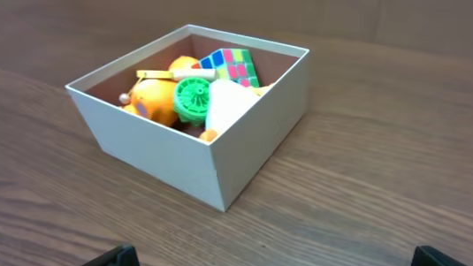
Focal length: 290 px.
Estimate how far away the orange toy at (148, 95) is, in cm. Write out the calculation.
Real size ≈ 5.1 cm
Opposite edges: (132, 89), (173, 105)
Size in the image = √((173 − 132)² + (105 − 89)²) = 44 px
Distance = focal length × real size / size in the image = 290 × 5.1 / 44 = 33.6 cm
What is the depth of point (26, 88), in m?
0.467
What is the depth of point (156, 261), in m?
0.250
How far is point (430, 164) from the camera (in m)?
0.331
